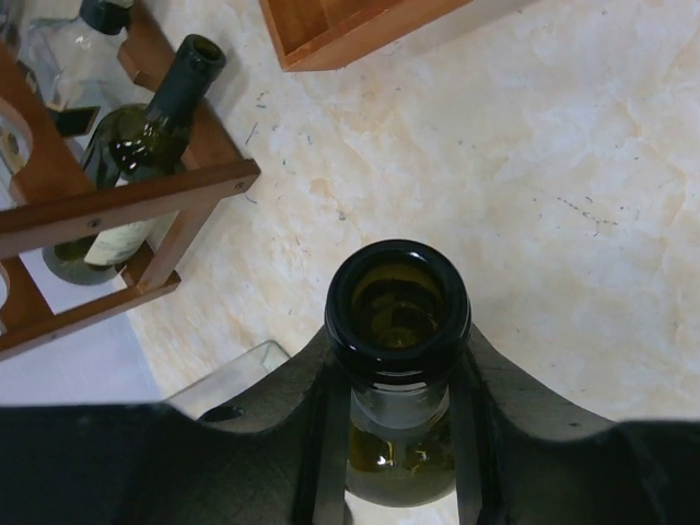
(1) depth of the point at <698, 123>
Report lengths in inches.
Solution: Roughly 7.4in.
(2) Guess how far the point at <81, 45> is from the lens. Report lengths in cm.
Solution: Roughly 39.4cm.
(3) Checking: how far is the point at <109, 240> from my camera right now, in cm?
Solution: Roughly 44.0cm.
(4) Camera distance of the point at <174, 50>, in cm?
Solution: Roughly 40.5cm.
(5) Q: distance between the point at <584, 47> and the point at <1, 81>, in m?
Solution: Roughly 0.336m.
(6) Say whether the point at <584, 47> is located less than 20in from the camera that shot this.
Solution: Yes.
